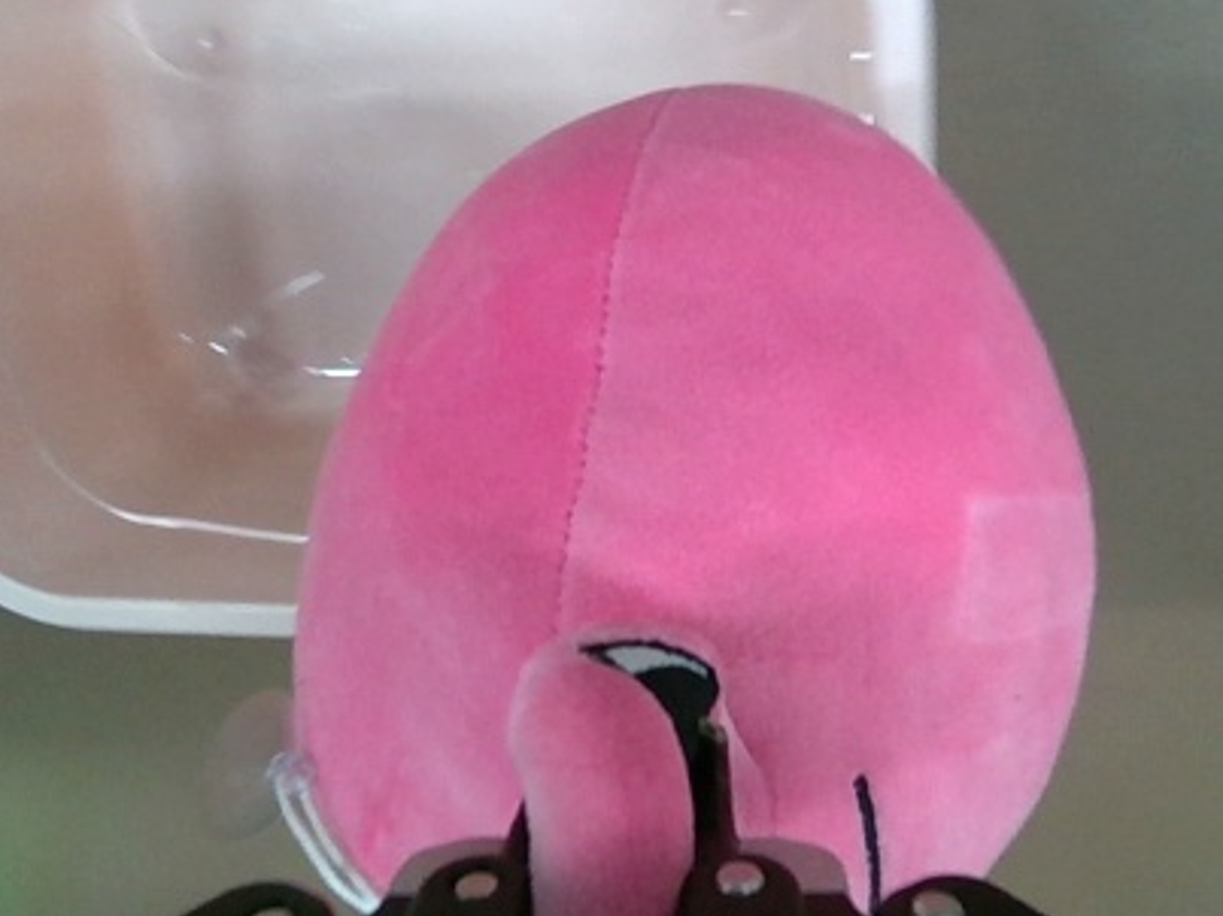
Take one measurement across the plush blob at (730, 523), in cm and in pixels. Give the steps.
Physical span ≈ 14.7 cm
Edge pixels: (312, 782), (1035, 336)
Span in the image = sqrt((1035 - 312)^2 + (782 - 336)^2) = 849 px
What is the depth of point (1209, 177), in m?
0.431
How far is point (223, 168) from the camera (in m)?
0.466
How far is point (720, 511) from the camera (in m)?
0.170
